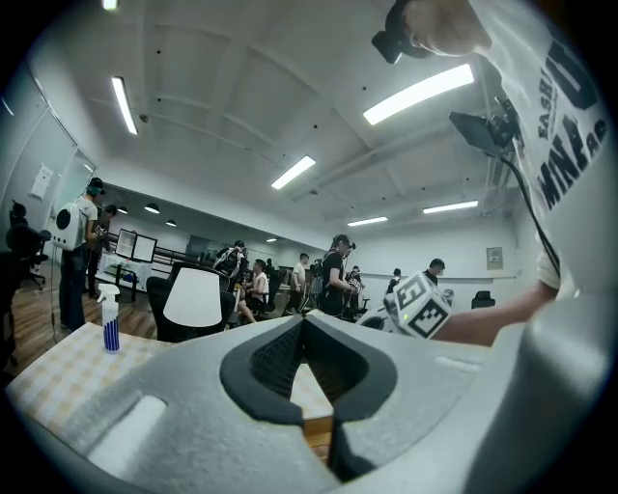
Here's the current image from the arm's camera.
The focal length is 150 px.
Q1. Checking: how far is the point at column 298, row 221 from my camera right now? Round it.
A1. 4.6 m

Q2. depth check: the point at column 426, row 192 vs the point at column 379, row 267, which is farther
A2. the point at column 379, row 267

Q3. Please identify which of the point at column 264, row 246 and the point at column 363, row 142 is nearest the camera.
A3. the point at column 363, row 142

